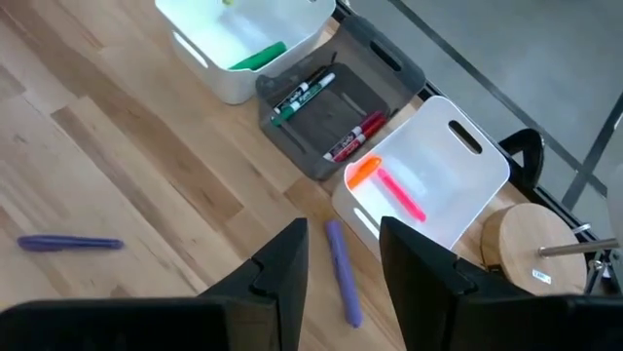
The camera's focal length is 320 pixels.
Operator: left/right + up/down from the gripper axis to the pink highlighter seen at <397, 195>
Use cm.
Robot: right: 9.6 centimeters / down: 11.7 centimeters
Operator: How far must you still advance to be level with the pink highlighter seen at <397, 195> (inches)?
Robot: ~11.4 inches
